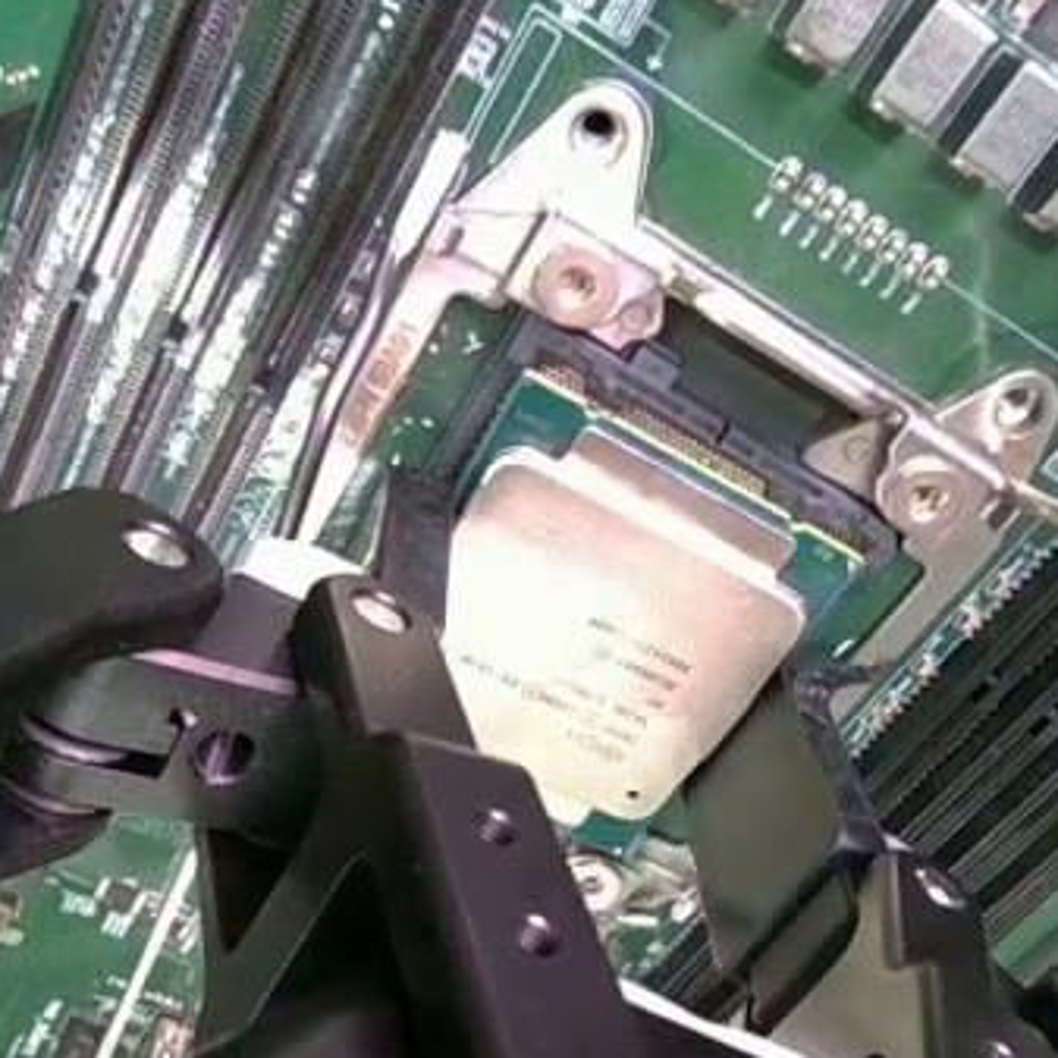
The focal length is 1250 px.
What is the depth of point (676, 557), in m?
0.139
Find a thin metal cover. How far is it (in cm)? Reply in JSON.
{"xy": [616, 629], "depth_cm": 14.4}
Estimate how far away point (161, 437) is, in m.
0.142
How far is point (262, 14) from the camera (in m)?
0.119
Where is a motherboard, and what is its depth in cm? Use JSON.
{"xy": [654, 259], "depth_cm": 12.8}
